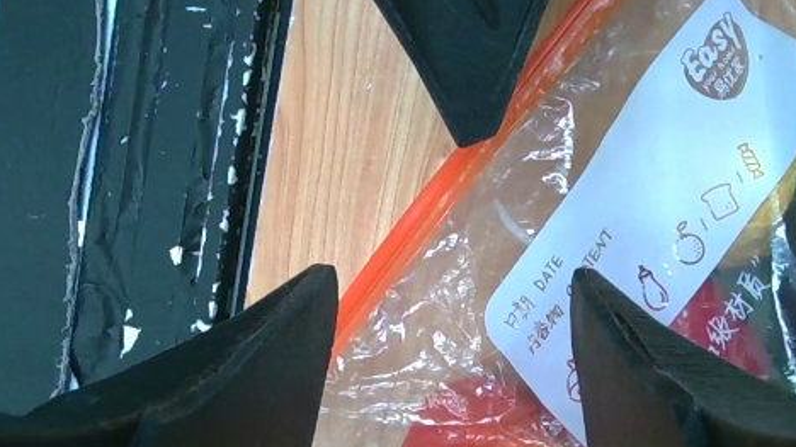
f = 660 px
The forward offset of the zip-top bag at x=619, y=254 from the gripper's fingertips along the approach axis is 0.034 m.
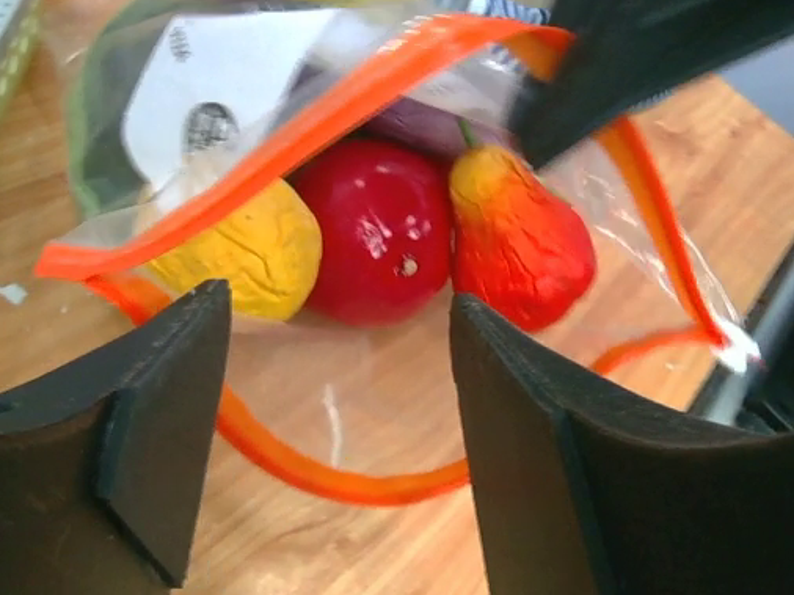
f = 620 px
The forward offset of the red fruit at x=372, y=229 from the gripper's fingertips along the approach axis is 0.058 m.
